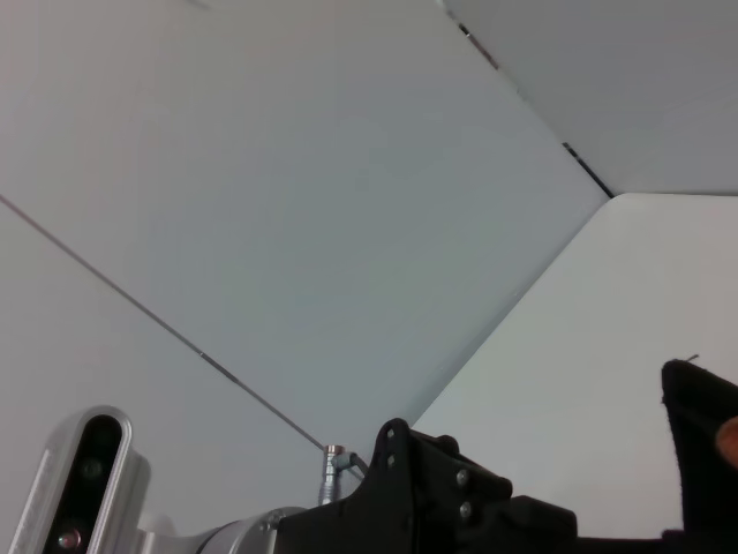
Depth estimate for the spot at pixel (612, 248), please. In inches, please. approx. 27.5 in
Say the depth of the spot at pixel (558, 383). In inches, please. approx. 24.0 in
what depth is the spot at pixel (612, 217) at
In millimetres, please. approx. 740 mm
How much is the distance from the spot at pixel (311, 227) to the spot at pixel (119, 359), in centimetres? approx. 20.5 cm
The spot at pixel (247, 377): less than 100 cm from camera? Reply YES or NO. YES
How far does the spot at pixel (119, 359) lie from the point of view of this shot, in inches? approx. 24.0 in
